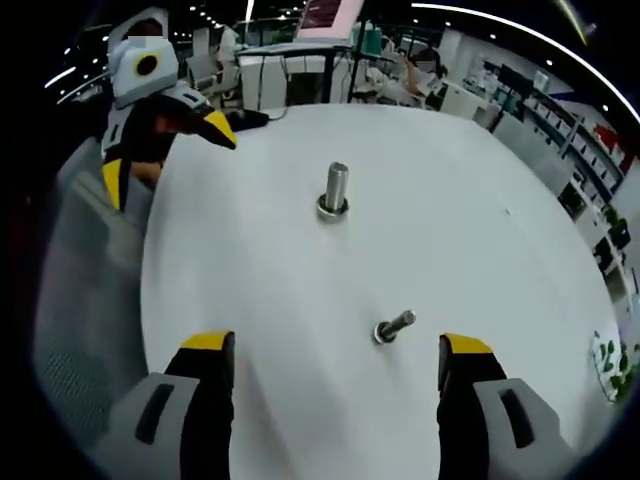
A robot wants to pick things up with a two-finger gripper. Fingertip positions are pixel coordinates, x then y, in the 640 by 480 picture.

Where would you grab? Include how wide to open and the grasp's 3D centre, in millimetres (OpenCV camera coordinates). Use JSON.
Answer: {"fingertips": [[319, 174], [351, 209]], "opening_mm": 62, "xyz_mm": [7, -56, 217]}

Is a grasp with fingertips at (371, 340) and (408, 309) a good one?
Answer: Yes

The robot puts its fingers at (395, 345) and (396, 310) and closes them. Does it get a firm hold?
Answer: Yes

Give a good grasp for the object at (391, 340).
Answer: [[386, 314], [400, 340]]

